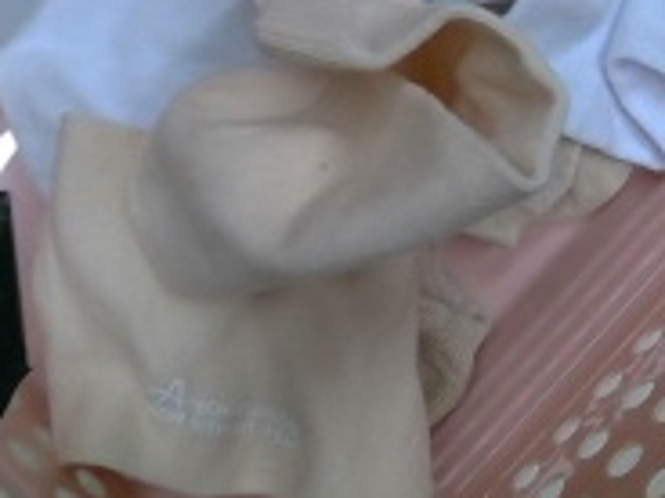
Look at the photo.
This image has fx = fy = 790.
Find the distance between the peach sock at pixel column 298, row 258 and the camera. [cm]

About 13.8 centimeters from the camera.

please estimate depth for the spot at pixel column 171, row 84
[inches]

Roughly 7.8 inches from the viewpoint.

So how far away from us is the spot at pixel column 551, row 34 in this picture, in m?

0.196 meters or so.

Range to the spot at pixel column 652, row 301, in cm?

Estimated at 21.5 centimeters.

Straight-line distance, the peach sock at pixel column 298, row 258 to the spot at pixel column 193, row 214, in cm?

Estimated: 3.0 centimeters.

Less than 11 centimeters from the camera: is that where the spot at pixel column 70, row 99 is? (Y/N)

N.

